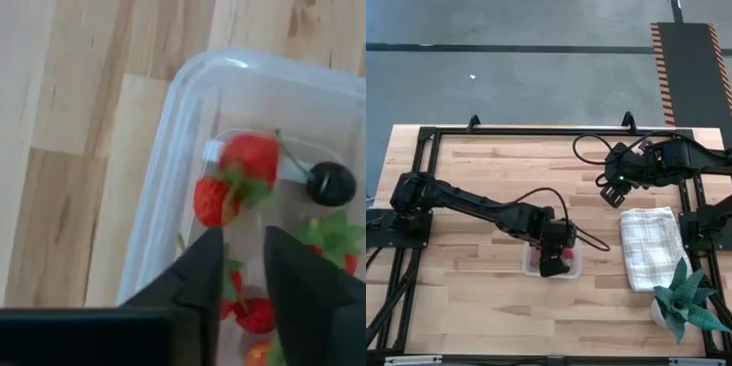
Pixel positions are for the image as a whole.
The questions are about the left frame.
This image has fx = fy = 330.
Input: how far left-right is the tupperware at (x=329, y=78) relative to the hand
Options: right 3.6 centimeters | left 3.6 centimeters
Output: right 3.6 centimeters
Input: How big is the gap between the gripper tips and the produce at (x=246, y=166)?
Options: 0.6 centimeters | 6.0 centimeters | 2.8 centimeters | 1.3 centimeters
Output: 6.0 centimeters
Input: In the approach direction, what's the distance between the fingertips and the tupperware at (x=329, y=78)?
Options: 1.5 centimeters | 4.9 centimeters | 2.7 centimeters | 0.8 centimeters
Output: 4.9 centimeters
